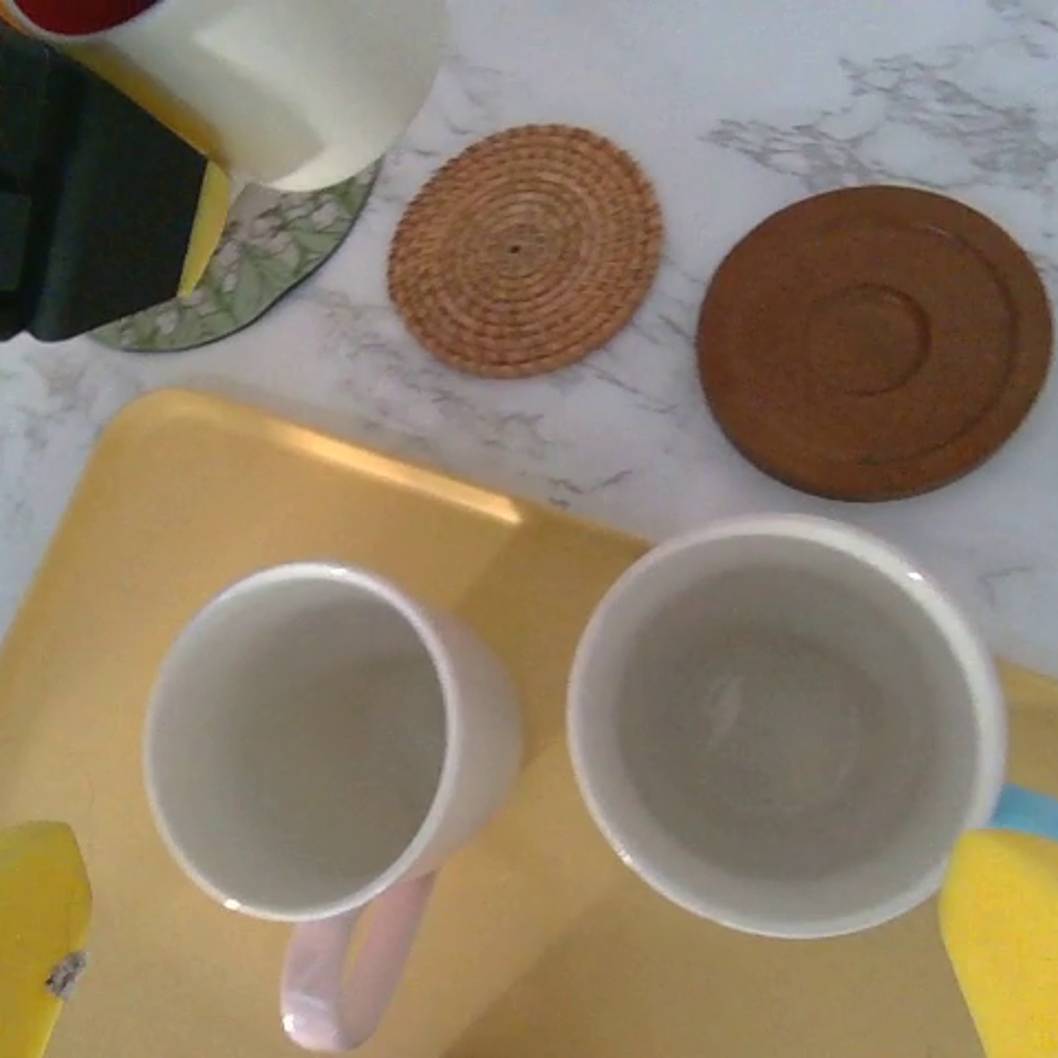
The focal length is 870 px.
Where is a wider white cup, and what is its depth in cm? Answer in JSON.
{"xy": [785, 717], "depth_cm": 26.0}
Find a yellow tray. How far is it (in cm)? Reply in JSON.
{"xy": [47, 574], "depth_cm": 34.5}
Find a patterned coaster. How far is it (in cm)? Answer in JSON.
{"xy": [278, 254], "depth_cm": 36.4}
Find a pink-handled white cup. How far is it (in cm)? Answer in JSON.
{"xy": [320, 739], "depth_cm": 26.6}
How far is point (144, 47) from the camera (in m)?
0.183
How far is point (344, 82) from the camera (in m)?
0.210
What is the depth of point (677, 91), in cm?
33.5
